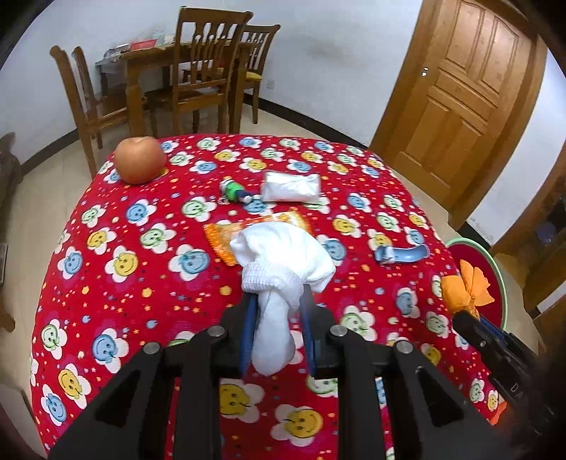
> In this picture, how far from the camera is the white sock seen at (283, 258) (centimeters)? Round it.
around 11 cm
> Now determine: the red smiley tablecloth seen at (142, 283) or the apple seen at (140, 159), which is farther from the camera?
the apple
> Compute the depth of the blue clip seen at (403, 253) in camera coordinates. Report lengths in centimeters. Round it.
around 23 cm
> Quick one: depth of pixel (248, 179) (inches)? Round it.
around 11 in
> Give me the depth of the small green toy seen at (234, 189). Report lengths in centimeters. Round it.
around 24 cm
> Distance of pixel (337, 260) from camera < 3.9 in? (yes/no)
no
